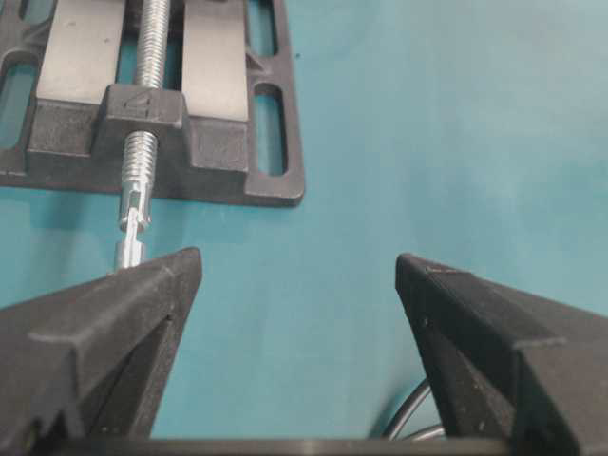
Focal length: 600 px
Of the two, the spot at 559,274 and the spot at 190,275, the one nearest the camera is the spot at 190,275.
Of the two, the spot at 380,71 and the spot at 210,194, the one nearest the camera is the spot at 210,194.
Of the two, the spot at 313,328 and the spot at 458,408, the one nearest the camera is the spot at 458,408.
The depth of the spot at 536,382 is 9 cm.
